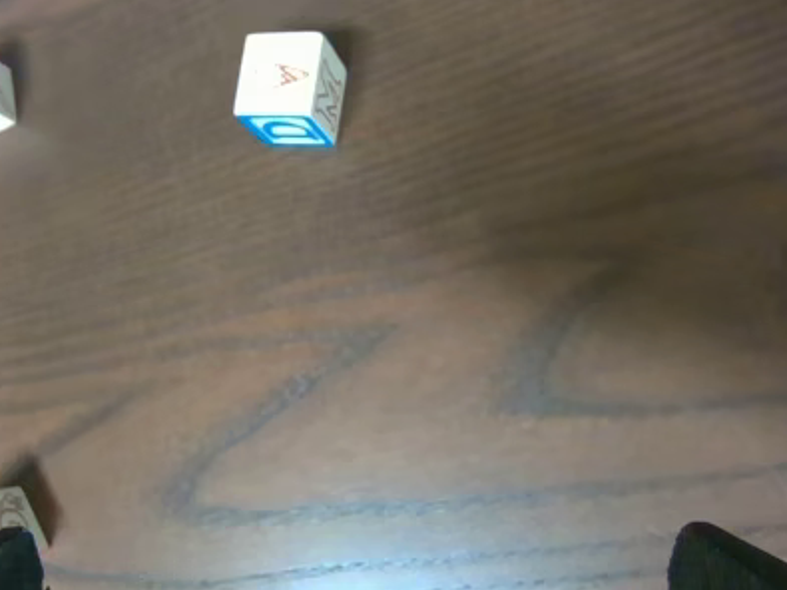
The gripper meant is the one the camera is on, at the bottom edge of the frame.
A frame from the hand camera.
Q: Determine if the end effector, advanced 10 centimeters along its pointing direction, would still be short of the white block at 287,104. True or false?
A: True.
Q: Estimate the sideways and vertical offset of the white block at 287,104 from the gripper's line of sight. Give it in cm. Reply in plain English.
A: I'd say 2.1 centimeters left and 5.2 centimeters up.
